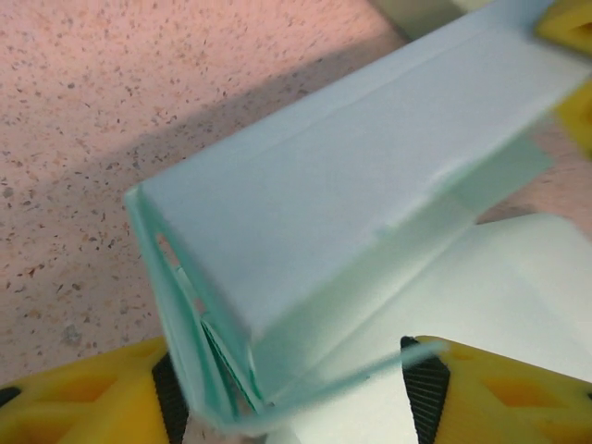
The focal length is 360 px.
Is the gap between the camera and the surface at (160, 18) smaller than 50 cm? Return a boolean. true
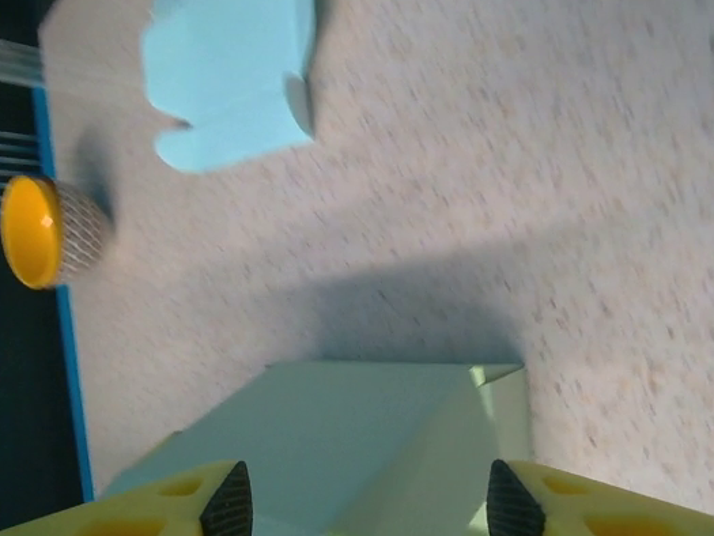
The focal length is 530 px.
Is the gap between the camera and the surface at (339, 518) smaller than 6.3 cm? Return a boolean. false
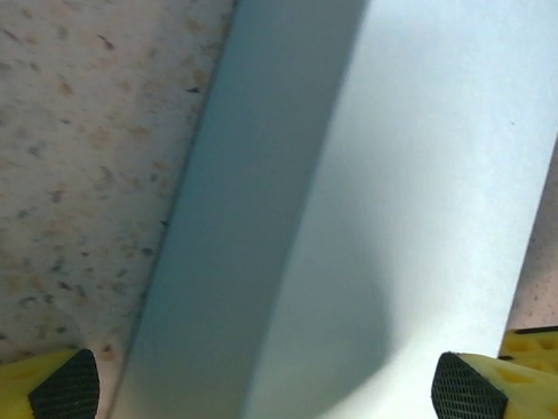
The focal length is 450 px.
Is the gap between the camera and the surface at (220, 190) smaller than 20 cm? Return a boolean. true
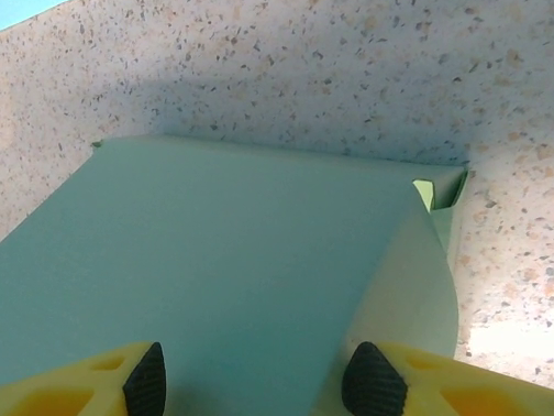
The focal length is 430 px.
Is the gap between the camera and the surface at (342, 230) smaller than 28 cm? Return a boolean. true
